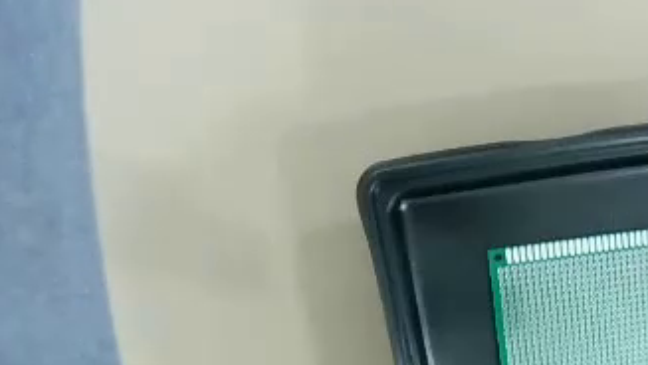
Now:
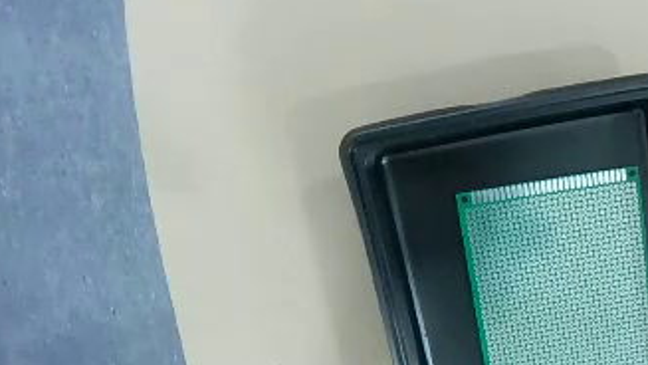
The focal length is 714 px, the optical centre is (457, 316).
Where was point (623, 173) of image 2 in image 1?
out of view
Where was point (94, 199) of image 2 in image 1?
[23, 232]
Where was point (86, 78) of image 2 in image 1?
[20, 101]
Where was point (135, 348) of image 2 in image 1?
out of view
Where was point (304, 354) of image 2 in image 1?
out of view
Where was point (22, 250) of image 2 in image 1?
out of view
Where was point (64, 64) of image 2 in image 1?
out of view
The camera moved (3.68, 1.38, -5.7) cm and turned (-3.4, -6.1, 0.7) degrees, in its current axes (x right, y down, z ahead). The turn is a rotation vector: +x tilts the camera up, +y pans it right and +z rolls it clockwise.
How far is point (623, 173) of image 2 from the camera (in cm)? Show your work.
Same point in image 1: out of view, so can't triangulate
Estimated depth ≈ 29.5 cm
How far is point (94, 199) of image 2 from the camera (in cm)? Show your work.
Same point in image 1: (23, 232)
Lens distortion: too large to triangulate
Estimated depth ≈ 113.4 cm
